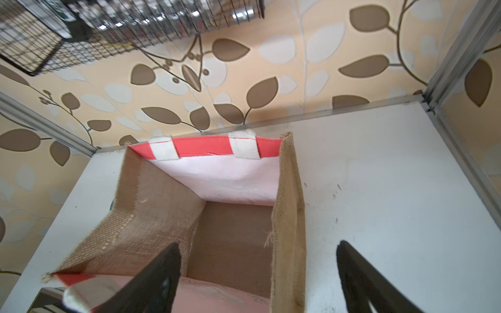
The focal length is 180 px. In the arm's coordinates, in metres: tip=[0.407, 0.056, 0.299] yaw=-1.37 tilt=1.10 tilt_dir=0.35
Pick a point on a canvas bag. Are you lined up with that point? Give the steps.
Canvas bag: pixel (192, 181)
Going straight down, the gripper lands at: (277, 265)
Gap right in the image ≈ -0.164 m
Gap up in the image ≈ 0.132 m
Image right, in the arm's axes = (cos(yaw), sin(yaw)) = (cos(-1.37), sin(-1.37)) = (0.199, -0.980)
Image up, in the arm's axes = (-sin(yaw), cos(yaw)) = (0.980, 0.199)
Move = gap right × image right + gap up × image up = -0.164 × (0.199, -0.980) + 0.132 × (0.980, 0.199) = (0.097, 0.187) m
Goal = tip + move = (0.407, 0.056) + (0.097, 0.187) = (0.504, 0.243) m
Distance to move = √(0.097² + 0.187²) = 0.211 m
Lined up (within 0.02 m)? 0.211 ≥ 0.02, so no
